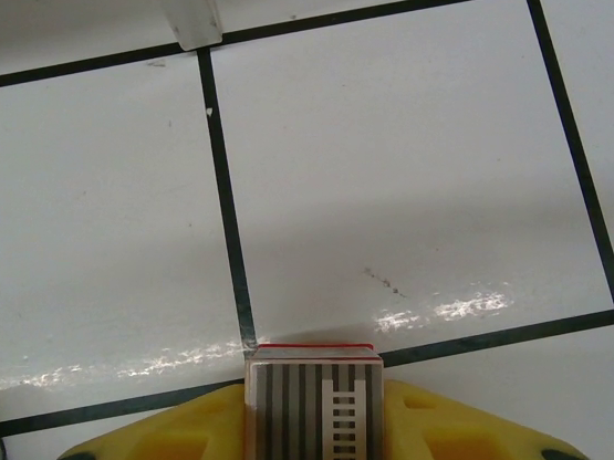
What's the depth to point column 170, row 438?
6.9 cm
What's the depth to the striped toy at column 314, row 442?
7.7 cm
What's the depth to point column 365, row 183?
12.4 cm
